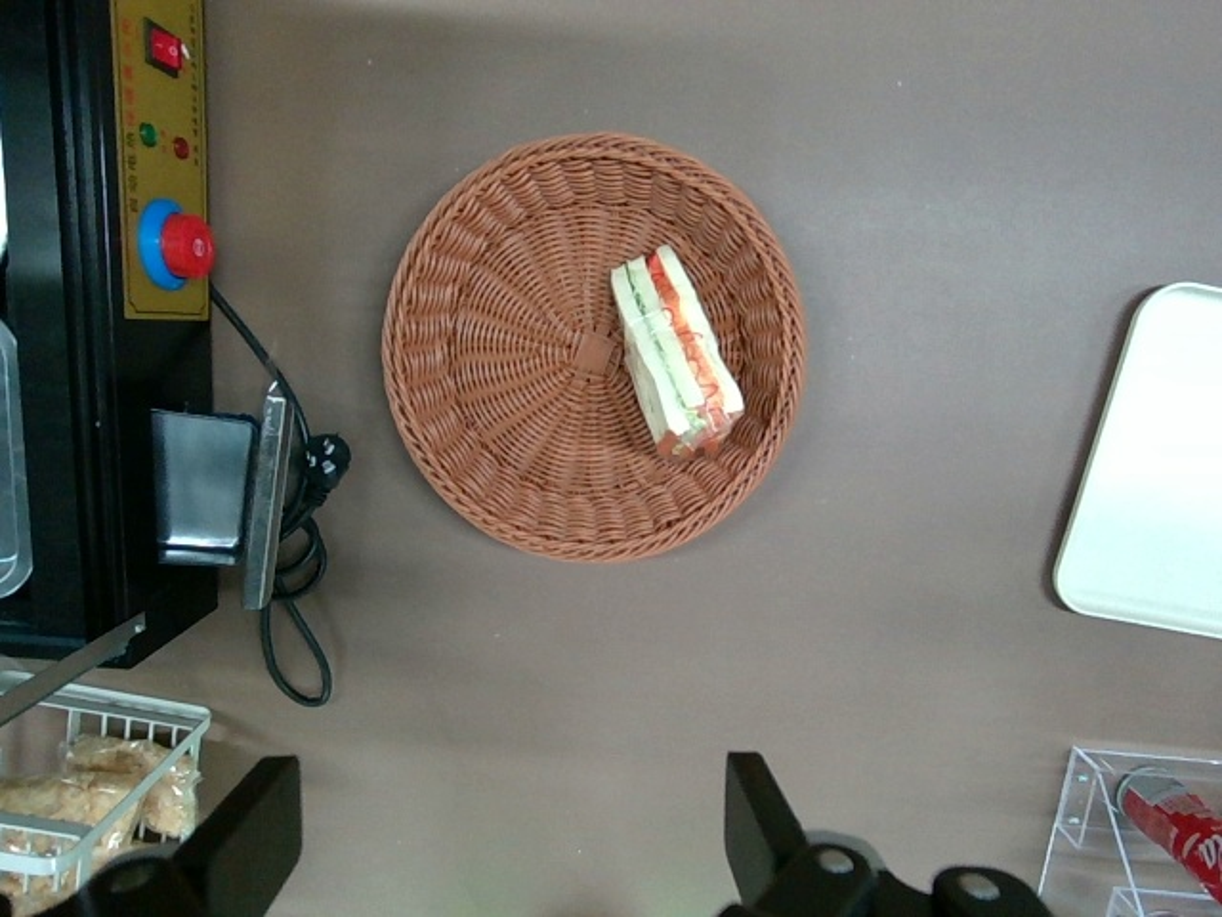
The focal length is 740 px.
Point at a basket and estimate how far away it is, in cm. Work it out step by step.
Pixel: (497, 344)
Endpoints: (594, 134), (594, 560)
Size in the image = 560 - 134 = 426 px
Physical size: about 28.9 cm
Distance from the camera = focal length * physical size / size in the image = 740 * 28.9 / 426 = 50.2 cm
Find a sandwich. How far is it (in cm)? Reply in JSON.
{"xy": [673, 354], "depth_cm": 46.5}
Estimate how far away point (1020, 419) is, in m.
0.569
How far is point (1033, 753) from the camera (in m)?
0.619
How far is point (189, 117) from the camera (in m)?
0.494
